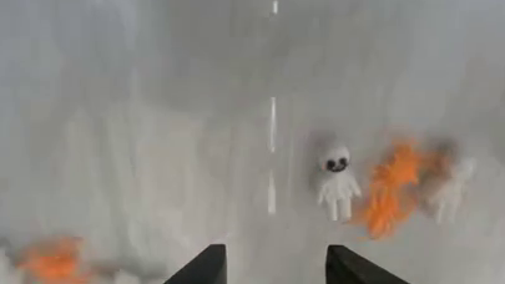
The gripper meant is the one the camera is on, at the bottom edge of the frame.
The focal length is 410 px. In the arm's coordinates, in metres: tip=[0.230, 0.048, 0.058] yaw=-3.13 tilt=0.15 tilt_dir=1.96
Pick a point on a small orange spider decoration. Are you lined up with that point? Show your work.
Small orange spider decoration: pixel (51, 262)
Going straight down, the gripper lands at: (264, 167)
Offset right in the image: about -0.094 m
Offset up in the image: about -0.041 m
Image right, in the arm's axes = (cos(yaw), sin(yaw)) = (cos(-3.13), sin(-3.13)) = (-1.000, -0.012)
Image up, in the arm's axes = (-sin(yaw), cos(yaw)) = (0.012, -1.000)
Move = offset right * image right + offset up * image up = -0.094 * (-1.000, -0.012) + (-0.041) * (0.012, -1.000) = (0.094, 0.042) m
New position = tip + move = (0.230, 0.048) + (0.094, 0.042) = (0.324, 0.090) m
Distance to move = sqrt(0.094^2 + 0.042^2) = 0.103 m
Lined up (within 0.02 m)? 0.103 >= 0.02, so no
